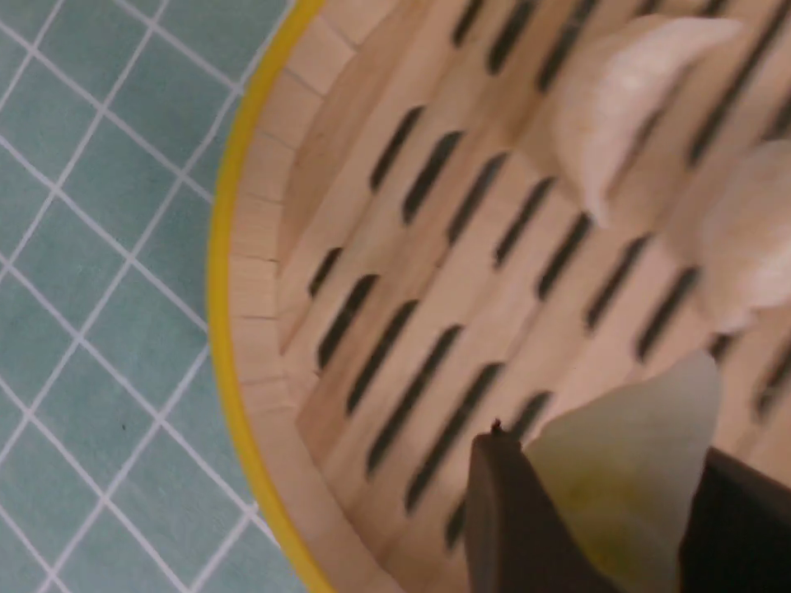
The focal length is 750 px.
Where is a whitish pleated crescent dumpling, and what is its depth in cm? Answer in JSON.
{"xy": [751, 227], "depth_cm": 18.3}
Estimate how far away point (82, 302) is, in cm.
31.8
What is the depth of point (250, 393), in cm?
20.7
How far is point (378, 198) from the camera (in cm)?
22.2
